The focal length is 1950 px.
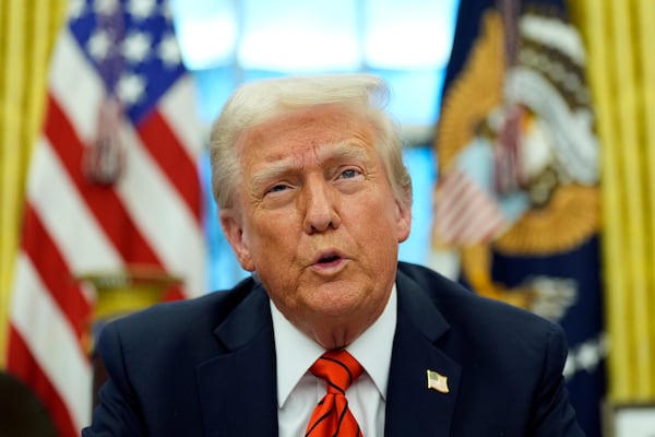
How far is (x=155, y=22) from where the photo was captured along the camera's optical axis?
8.72 m

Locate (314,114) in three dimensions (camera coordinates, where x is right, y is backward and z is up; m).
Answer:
(-0.02, -3.42, 0.18)

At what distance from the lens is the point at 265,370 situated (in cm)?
359

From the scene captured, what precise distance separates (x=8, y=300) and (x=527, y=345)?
16.3ft

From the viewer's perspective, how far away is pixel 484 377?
11.7ft

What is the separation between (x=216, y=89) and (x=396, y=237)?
5.72 meters

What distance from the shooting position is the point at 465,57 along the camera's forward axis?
8.63 m

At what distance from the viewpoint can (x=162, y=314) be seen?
3.84 meters

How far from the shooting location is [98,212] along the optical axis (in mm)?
8437

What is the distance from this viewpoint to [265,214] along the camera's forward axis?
3473 millimetres

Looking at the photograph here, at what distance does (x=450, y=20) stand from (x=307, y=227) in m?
6.27

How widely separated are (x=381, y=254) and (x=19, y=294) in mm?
4966

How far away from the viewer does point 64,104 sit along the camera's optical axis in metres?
8.47

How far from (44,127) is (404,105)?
186 centimetres

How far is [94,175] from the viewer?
8312 millimetres

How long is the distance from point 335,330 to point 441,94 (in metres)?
5.19

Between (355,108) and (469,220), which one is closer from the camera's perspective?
(355,108)

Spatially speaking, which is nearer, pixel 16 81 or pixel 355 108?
pixel 355 108

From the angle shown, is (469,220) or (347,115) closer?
(347,115)

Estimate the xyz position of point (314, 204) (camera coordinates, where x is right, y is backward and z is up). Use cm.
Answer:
(-2, -332, 2)

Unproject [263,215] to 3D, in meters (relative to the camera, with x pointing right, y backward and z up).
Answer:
(-0.11, -3.48, 0.00)
